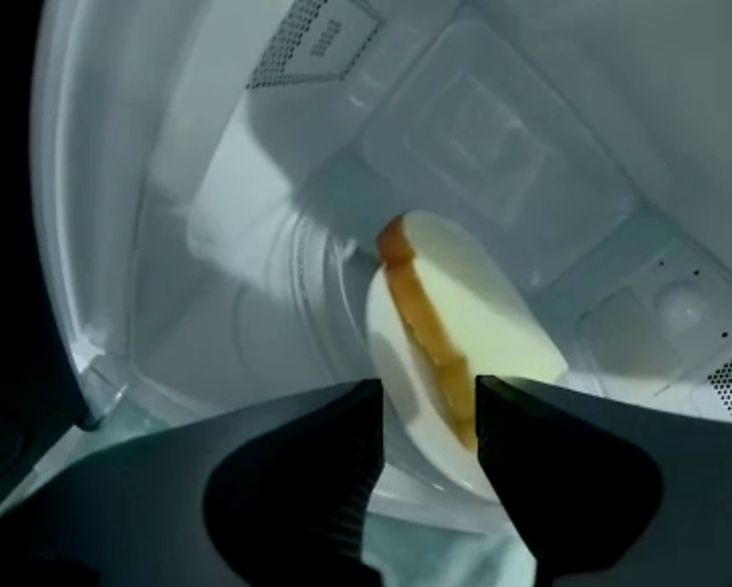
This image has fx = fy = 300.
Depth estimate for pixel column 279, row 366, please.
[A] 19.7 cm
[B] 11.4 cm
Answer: [B] 11.4 cm
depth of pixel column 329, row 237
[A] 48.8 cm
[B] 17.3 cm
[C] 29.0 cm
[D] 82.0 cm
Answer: [B] 17.3 cm
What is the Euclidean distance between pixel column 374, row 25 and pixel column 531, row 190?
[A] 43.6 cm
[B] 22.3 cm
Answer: [B] 22.3 cm
